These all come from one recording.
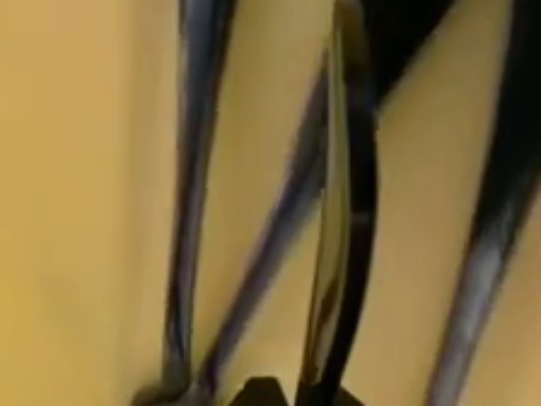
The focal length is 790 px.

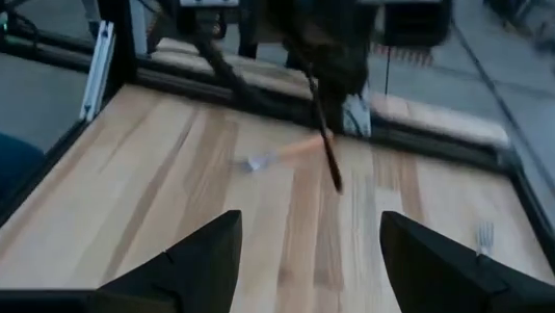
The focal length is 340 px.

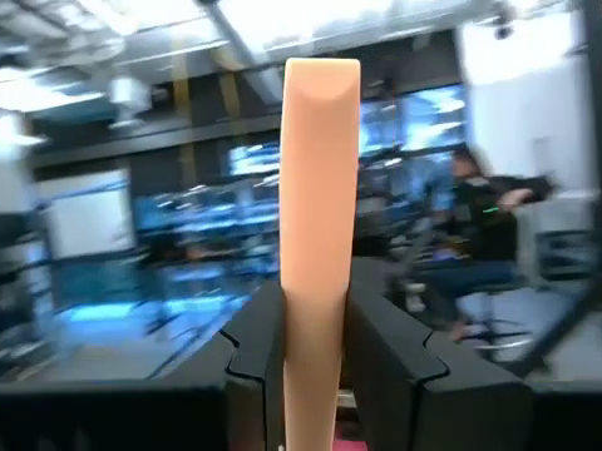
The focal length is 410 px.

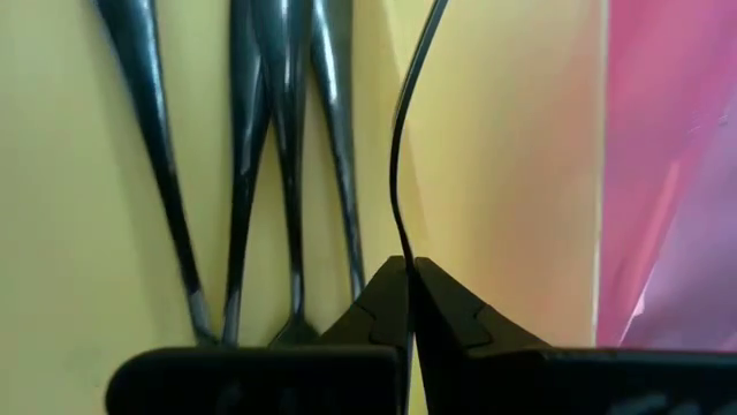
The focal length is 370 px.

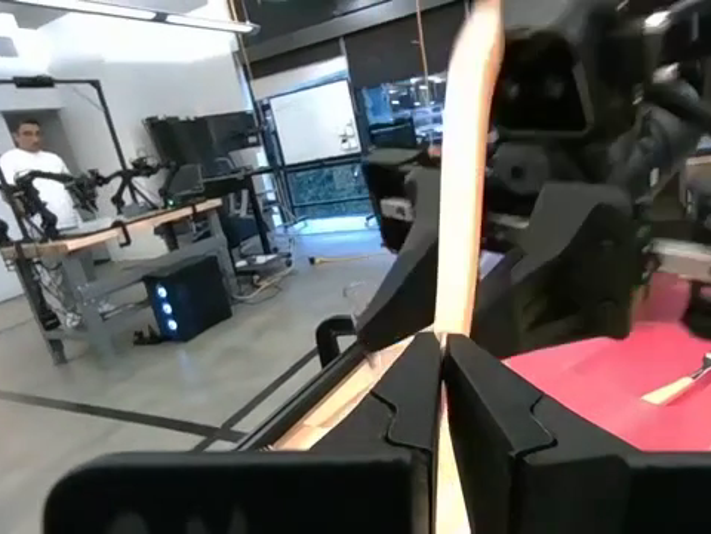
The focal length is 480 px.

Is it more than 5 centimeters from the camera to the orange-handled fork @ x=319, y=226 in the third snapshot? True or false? True
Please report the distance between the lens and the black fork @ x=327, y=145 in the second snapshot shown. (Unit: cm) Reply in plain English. Estimated at 58 centimeters.
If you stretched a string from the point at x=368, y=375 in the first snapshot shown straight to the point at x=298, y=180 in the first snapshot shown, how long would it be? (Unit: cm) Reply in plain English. It's about 4 centimeters.
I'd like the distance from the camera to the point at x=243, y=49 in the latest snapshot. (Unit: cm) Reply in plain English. 516 centimeters, roughly.
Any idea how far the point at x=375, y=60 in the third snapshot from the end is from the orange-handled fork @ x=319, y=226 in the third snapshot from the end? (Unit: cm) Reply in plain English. Estimated: 474 centimeters.
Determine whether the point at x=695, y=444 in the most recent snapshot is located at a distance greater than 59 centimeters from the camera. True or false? False
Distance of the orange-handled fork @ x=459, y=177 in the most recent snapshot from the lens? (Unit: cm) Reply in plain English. I'd estimate 10 centimeters.
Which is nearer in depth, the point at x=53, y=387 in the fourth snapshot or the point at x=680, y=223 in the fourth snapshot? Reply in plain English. The point at x=53, y=387 in the fourth snapshot is nearer.
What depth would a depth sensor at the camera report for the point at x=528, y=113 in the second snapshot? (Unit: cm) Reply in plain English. The depth is 264 centimeters.
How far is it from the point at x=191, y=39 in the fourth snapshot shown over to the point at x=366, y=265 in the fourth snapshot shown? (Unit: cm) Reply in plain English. My estimate is 9 centimeters.
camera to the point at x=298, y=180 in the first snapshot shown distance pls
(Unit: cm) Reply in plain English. About 13 centimeters from the camera.
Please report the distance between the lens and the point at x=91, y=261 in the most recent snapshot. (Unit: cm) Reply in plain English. I'd say 319 centimeters.
